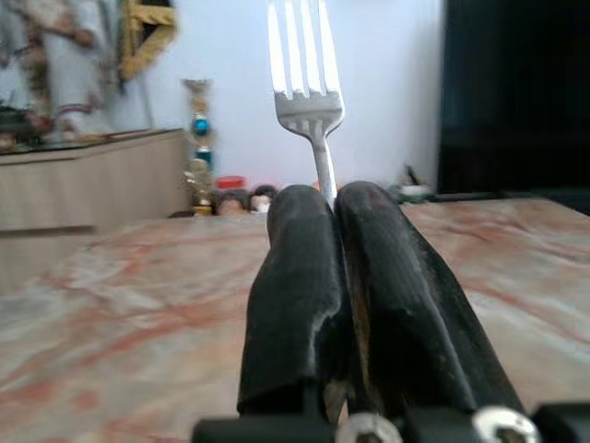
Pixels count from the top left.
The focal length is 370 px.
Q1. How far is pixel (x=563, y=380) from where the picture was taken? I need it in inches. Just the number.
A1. 10.8

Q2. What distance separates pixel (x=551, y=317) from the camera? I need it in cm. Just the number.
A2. 35.1

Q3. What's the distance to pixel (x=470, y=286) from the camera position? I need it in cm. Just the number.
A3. 42.0

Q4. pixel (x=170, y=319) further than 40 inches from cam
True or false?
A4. False.

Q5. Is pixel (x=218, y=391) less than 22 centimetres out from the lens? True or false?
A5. False.

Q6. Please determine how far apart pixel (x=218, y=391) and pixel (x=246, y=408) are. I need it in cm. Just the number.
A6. 26.0

